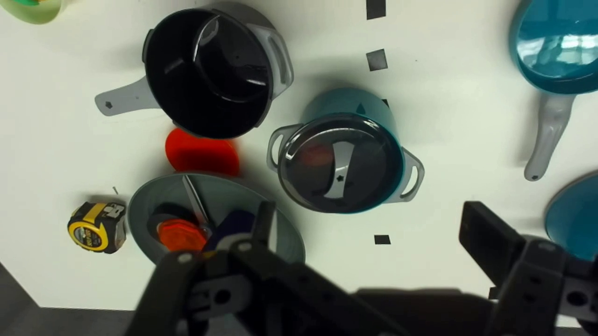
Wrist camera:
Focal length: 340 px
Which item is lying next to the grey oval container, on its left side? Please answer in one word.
Tape-measure
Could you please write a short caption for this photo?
Toy-like cookware and a tape measure are spread across a white table beneath a robot's gripper.
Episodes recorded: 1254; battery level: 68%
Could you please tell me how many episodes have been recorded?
1254 episodes
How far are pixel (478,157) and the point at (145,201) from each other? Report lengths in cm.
41.8
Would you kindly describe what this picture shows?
A white tabletop is seen from above with several pots and pans, a grey oval container holding a few items, a yellow and black tape measure, and dark gripper parts at the bottom edge.
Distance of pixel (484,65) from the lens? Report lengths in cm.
33.4
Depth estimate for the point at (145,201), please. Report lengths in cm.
45.6
